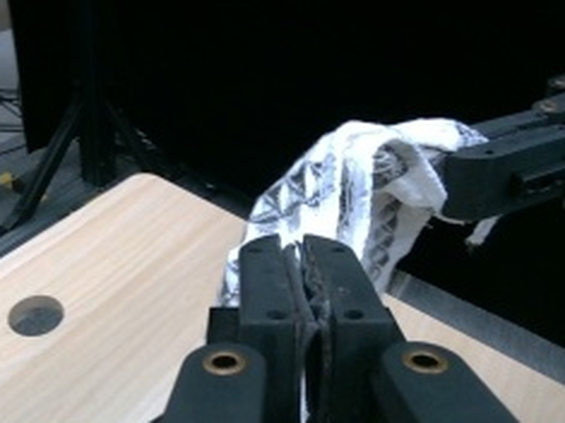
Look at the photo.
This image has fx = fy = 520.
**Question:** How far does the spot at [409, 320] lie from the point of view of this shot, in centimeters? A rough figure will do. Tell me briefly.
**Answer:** The spot at [409, 320] appears at a camera distance of 55 cm.

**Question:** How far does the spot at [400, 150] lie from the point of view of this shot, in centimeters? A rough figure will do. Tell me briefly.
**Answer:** Measured from the camera, the spot at [400, 150] is 16 cm away.

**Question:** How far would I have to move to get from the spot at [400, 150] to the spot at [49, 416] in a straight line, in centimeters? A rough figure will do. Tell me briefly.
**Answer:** The distance of the spot at [400, 150] from the spot at [49, 416] is about 37 cm.

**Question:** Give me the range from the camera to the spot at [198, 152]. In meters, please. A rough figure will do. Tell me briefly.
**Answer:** The range from the camera to the spot at [198, 152] is 1.45 m.

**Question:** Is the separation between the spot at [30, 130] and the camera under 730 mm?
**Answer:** no

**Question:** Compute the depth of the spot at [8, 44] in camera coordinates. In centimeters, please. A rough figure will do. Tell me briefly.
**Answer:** Seen from the camera, the spot at [8, 44] lies at a depth of 218 cm.

